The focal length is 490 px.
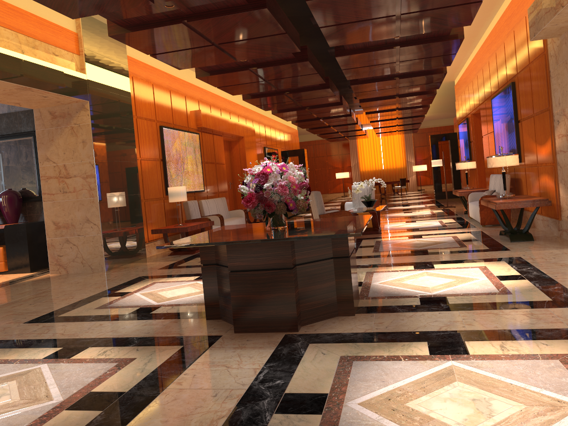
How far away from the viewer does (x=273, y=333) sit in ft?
12.4

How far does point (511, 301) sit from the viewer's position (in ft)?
13.3

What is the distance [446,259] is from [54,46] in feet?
20.7

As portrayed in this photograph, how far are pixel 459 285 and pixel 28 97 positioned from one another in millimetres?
6360

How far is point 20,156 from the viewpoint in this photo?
936 cm

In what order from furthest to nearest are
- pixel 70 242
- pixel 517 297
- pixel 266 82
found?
1. pixel 266 82
2. pixel 70 242
3. pixel 517 297

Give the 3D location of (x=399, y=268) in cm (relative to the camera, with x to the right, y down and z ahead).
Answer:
(139, 90, 594)

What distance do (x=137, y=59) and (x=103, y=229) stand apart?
12.1 ft

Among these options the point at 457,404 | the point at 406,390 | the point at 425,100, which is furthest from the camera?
the point at 425,100

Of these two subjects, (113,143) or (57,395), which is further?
(113,143)

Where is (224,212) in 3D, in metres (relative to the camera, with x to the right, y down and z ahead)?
(-1.51, 0.50, 12.56)

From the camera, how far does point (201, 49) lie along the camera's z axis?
24.3ft

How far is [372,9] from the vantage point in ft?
20.8

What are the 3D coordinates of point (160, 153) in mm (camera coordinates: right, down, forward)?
(-2564, -815, 10166)

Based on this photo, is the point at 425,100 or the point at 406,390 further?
the point at 425,100

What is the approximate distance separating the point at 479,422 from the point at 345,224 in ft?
7.21

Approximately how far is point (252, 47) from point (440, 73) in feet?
17.3

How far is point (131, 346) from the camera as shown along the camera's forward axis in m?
3.77

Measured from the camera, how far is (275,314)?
3796 mm

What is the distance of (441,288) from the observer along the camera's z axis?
4.74 meters

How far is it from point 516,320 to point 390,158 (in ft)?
90.2

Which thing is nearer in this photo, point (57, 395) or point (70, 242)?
point (57, 395)

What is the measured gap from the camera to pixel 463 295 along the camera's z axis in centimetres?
438
